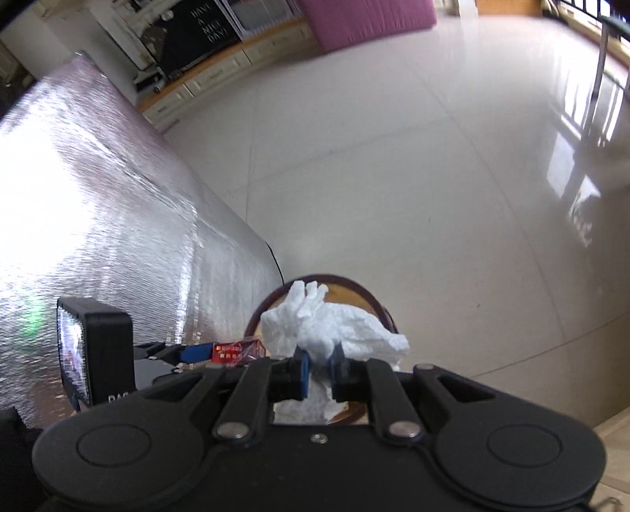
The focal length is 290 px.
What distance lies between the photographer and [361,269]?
0.760 meters

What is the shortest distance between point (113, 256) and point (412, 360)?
23.97 inches

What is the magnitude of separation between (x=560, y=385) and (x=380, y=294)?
1.663 ft

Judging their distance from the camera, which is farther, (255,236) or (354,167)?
(354,167)

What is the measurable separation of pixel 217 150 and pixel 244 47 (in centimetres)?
84.9

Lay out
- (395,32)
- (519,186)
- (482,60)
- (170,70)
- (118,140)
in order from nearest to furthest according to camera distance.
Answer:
1. (118,140)
2. (519,186)
3. (482,60)
4. (395,32)
5. (170,70)

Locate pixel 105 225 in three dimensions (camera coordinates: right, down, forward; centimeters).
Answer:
(-29.5, -6.5, 31.5)

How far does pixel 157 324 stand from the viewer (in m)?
0.364

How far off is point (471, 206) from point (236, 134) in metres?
1.132

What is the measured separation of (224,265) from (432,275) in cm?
47.9

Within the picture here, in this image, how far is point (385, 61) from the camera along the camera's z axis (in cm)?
115.1

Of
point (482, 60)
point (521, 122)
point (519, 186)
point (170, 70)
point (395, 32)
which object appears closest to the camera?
point (519, 186)

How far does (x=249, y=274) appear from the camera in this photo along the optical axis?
636 mm

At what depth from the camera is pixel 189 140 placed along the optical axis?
58.53 inches

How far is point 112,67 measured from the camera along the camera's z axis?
137.6cm

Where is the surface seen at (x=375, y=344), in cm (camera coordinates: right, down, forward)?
(2.4, 3.2, 13.1)

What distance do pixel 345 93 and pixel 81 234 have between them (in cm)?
119.6

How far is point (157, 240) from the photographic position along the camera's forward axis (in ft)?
1.327

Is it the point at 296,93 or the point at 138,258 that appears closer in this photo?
the point at 138,258

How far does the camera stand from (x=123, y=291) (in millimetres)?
324

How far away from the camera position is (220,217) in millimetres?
602

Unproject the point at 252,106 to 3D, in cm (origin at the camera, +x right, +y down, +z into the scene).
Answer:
(-38.0, -89.8, 136.9)

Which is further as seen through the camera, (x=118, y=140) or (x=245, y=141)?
(x=245, y=141)
